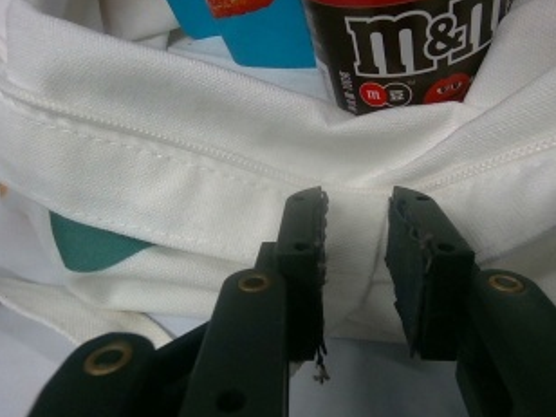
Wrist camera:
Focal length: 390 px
sensor-to-woven white cloth bag at x=161, y=161 distance: 12 cm
sensor-to-spot at pixel x=482, y=60 distance: 11 cm
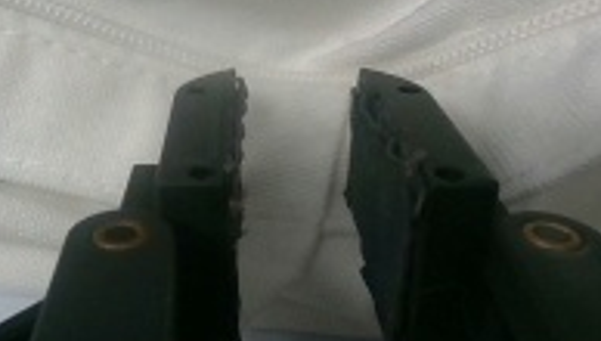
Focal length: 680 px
sensor-to-spot at pixel x=540, y=51 distance: 9 cm
sensor-to-spot at pixel x=17, y=196 distance: 11 cm
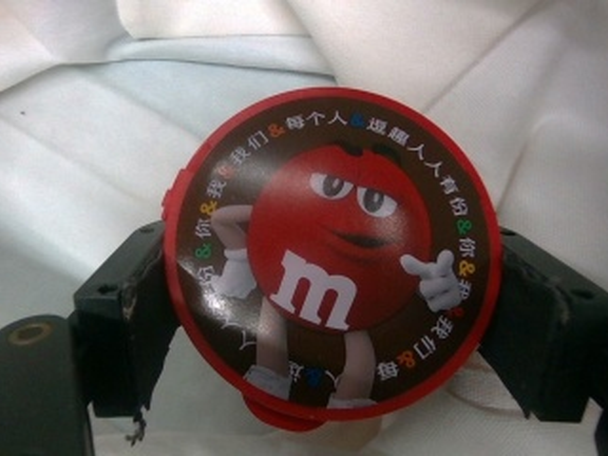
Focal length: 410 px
sensor-to-tin at x=337, y=251 distance: 8 cm
sensor-to-spot at pixel x=384, y=50 distance: 13 cm
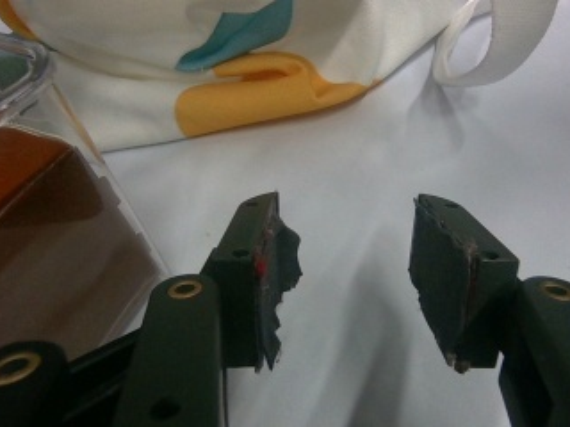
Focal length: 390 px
sensor-to-spot at pixel x=122, y=324 distance: 11 cm
sensor-to-spot at pixel x=186, y=121 distance: 16 cm
